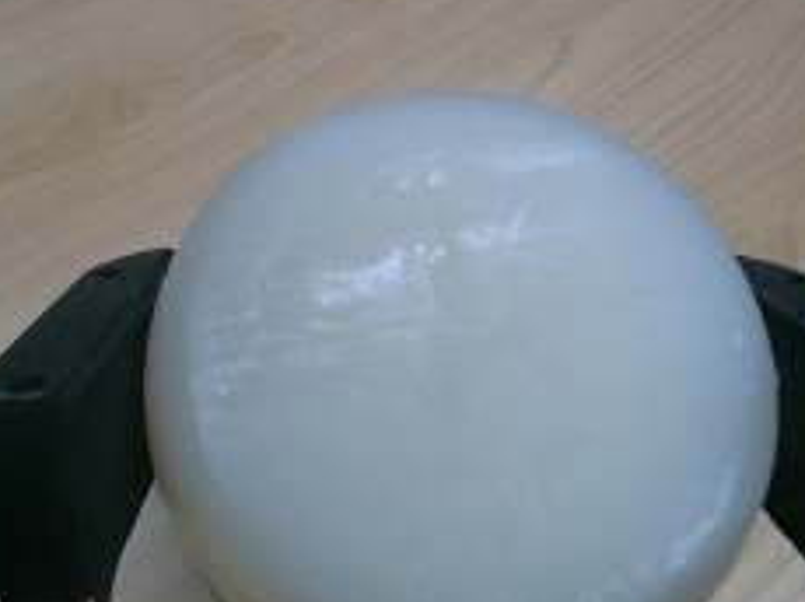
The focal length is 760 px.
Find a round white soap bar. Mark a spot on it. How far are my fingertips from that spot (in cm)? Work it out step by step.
Where the fingertips would meet: at (429, 306), depth ~ 11.4 cm
Round white soap bar: at (463, 376), depth ~ 7.1 cm
Forward = object depth - fingertip depth = 7.1 - 11.4 = -4.3 cm
Right of the fingertips ~ 0.0 cm
Down from the fingertips ~ 0.4 cm
Straight-line distance = sqrt(forward**2 + right**2 + down**2) = sqrt((-4.3)**2 + 0.0**2 + 0.4**2) = 4.3 cm
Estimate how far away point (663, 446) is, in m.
0.070
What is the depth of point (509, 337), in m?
0.072
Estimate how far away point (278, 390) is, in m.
0.071
